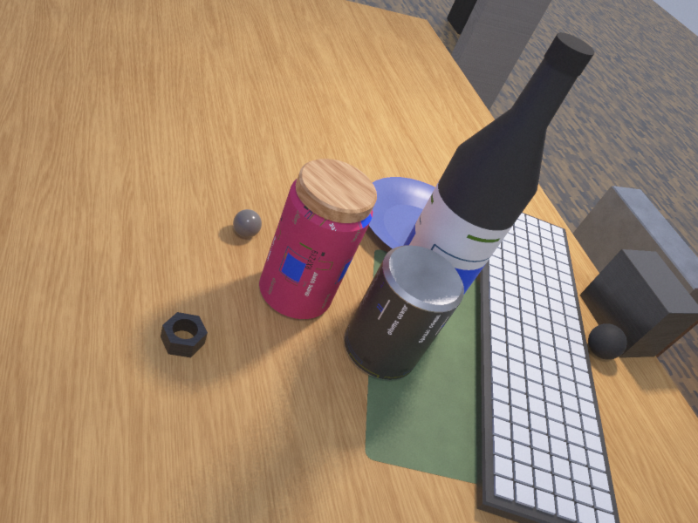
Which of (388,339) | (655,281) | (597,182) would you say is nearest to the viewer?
(388,339)

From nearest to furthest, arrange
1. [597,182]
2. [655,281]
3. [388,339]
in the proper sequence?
[388,339]
[655,281]
[597,182]

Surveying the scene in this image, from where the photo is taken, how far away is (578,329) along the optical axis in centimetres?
65.6

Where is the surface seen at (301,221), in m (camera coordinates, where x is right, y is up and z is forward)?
(-0.039, 0.032, 0.475)

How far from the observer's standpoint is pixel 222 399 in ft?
1.551

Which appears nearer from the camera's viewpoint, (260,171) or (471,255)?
(471,255)

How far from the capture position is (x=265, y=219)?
63.8 cm

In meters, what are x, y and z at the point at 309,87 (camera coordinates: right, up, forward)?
(-0.059, 0.258, 0.869)

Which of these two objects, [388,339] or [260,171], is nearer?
[388,339]

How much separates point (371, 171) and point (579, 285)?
305 millimetres

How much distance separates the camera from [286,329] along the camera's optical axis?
0.544 meters

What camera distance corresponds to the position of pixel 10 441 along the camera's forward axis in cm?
39.9

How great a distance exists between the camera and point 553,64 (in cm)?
41.9

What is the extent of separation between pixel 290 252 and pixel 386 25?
788mm

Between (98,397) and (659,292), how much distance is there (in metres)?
0.566

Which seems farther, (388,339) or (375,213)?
(375,213)

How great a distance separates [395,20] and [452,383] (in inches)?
33.54

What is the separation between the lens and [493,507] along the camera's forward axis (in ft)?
1.550

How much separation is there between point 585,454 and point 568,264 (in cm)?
27.9

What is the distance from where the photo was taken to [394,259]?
49.0 cm

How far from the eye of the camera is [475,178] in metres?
0.469

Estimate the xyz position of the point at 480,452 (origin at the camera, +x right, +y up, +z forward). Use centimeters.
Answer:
(11.4, -16.6, 50.8)

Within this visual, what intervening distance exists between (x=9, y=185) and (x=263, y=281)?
0.845 ft
